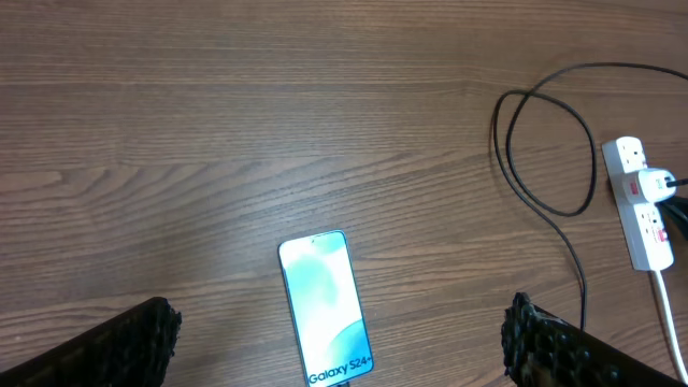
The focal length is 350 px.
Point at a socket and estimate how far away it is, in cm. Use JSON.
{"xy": [625, 155], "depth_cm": 53.6}
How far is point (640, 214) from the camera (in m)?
0.524
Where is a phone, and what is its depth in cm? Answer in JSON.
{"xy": [314, 256], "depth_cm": 38.0}
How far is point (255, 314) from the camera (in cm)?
36.0
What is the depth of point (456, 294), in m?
0.435
